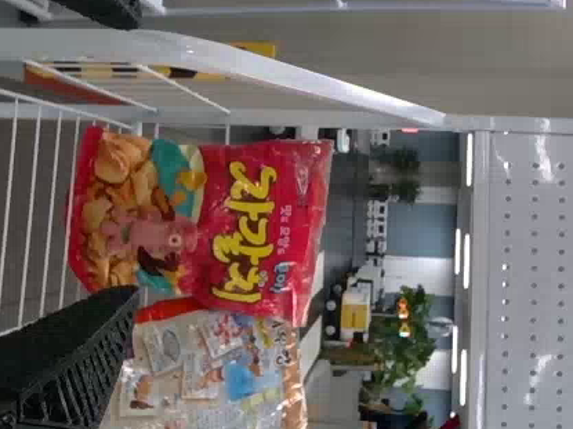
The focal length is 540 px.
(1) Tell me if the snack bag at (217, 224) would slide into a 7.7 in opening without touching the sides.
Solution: Yes.
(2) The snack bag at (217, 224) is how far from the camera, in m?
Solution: 0.447 m.
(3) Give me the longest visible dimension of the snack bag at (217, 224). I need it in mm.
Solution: 213 mm.
